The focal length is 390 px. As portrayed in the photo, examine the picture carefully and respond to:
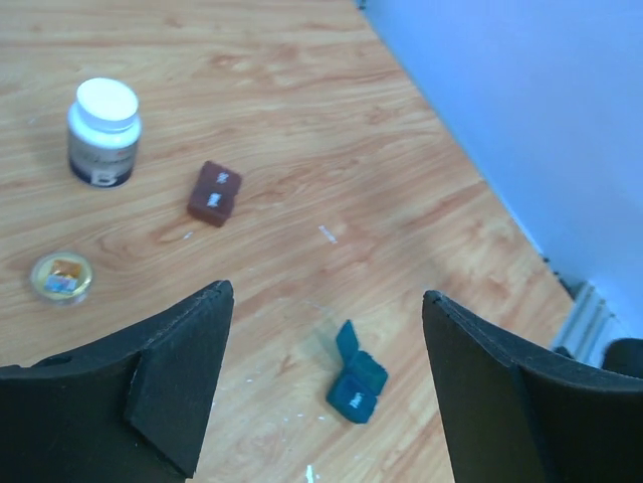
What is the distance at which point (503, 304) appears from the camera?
56.0 cm

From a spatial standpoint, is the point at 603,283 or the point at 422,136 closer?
the point at 422,136

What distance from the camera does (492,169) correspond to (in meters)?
0.769

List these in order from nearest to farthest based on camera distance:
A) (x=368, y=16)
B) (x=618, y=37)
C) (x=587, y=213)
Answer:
(x=618, y=37) < (x=587, y=213) < (x=368, y=16)

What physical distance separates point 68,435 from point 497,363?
79mm

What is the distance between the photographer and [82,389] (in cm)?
6.1

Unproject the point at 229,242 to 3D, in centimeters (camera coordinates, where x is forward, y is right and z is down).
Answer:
(38.3, -9.6, -0.3)

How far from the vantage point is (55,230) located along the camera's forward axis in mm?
309

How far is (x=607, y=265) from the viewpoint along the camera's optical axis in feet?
2.275

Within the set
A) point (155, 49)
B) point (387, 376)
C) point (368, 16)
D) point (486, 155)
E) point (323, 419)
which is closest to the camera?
point (323, 419)

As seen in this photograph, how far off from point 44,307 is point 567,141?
76.0 centimetres

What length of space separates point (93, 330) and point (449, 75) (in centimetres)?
74.0

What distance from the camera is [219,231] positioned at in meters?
0.382

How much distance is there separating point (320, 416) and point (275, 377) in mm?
54

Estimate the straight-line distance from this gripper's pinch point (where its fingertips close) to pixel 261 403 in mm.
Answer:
222

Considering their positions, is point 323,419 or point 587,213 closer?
point 323,419

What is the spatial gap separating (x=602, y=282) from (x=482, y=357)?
0.778 m

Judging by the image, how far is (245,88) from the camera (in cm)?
49.0

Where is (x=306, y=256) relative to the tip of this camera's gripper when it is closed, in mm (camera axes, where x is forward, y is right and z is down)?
(273, -21, -7)

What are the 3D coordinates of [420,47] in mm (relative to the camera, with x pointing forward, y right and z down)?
(781, 186, -395)

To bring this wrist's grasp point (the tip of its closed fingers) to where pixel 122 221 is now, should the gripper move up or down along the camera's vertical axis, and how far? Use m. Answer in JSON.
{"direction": "up", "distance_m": 0.039}

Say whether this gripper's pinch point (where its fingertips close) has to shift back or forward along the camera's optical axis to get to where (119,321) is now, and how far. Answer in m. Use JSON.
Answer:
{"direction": "forward", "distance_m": 0.154}

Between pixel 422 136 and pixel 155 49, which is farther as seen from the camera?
pixel 422 136

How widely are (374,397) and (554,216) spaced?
1.839 feet

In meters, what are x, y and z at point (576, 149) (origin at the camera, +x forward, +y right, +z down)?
(0.661, 0.423, -0.163)

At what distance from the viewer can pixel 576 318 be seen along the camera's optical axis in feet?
2.119

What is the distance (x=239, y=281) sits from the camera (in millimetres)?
370
